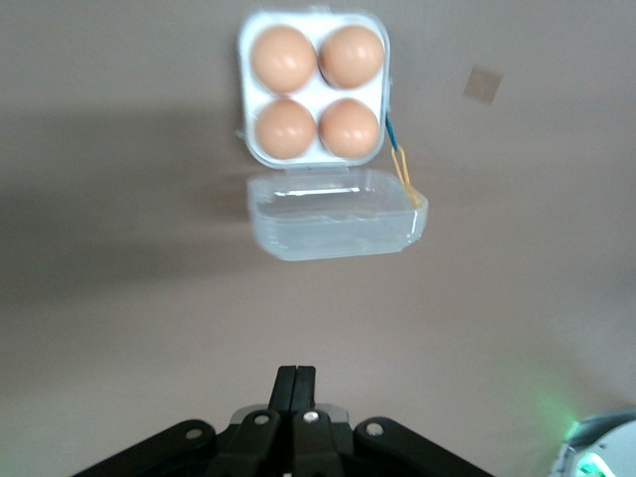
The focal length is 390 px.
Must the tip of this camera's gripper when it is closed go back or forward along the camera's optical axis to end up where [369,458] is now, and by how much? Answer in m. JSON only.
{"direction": "back", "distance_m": 0.059}

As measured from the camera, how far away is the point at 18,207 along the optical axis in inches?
11.64

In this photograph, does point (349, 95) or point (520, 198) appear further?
point (520, 198)

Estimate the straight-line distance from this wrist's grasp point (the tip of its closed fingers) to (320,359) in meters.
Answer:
0.27

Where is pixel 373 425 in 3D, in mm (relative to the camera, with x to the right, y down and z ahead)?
(15, 52, 109)

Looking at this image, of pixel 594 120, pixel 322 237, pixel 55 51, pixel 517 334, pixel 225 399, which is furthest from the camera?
pixel 517 334

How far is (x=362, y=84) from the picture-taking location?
0.836 ft

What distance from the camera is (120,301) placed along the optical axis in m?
0.35

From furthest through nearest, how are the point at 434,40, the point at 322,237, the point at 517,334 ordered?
the point at 517,334 > the point at 434,40 > the point at 322,237

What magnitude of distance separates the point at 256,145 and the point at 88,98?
125 mm

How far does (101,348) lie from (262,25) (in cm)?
32.1

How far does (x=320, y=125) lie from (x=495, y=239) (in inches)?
9.29

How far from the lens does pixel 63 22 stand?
0.25 metres

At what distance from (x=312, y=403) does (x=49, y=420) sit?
40.1 centimetres

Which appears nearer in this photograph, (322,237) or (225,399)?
(322,237)

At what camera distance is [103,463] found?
0.320ft

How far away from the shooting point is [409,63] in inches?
11.90

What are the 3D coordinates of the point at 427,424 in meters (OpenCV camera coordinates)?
(0.144, 0.246, 0.518)

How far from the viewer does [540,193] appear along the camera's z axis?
0.38 m

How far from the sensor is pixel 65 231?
31.1 centimetres

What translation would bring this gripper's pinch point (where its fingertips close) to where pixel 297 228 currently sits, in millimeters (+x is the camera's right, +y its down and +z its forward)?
(-2, -70, 37)

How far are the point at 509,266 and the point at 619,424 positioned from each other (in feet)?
1.40

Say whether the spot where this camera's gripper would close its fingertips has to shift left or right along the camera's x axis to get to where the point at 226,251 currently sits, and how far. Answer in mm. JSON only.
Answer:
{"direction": "left", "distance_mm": 75}

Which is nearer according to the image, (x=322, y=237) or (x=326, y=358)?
(x=322, y=237)

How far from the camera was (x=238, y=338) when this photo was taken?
392mm

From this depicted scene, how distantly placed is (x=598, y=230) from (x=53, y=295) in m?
0.55

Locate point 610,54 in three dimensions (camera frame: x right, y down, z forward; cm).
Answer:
(25.0, -16.3, 33.1)
